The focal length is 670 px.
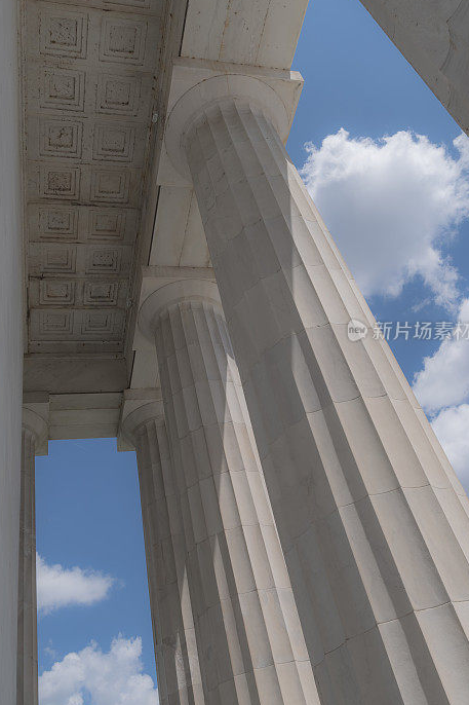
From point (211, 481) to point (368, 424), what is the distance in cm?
1176

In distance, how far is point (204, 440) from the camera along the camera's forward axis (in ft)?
80.1

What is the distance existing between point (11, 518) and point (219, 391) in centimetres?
946

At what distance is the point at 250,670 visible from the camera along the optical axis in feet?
61.5

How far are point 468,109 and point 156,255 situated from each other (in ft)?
70.9

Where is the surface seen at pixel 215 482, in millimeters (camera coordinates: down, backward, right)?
(4504, -23309, -677)

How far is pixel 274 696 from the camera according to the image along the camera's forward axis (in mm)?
17959

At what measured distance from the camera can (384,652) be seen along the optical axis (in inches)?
406

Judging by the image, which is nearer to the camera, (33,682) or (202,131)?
(202,131)

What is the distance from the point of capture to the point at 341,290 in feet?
51.3

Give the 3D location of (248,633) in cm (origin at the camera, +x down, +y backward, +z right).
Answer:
(807, -1944, 41)

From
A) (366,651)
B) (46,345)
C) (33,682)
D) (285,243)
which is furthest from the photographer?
(46,345)

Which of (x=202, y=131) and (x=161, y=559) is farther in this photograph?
(x=161, y=559)

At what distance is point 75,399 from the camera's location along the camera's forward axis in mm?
34803

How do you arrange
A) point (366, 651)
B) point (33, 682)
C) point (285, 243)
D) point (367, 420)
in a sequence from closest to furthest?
point (366, 651) < point (367, 420) < point (285, 243) < point (33, 682)

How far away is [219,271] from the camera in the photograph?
725 inches

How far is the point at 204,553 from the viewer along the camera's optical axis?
73.0ft

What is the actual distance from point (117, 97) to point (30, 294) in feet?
37.6

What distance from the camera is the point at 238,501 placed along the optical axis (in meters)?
22.5

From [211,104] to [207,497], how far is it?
13384 millimetres

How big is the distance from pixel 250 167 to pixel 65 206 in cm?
1433

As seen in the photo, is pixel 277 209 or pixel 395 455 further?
pixel 277 209

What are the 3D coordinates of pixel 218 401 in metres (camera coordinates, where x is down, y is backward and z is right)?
(1.85, -25.38, -0.62)
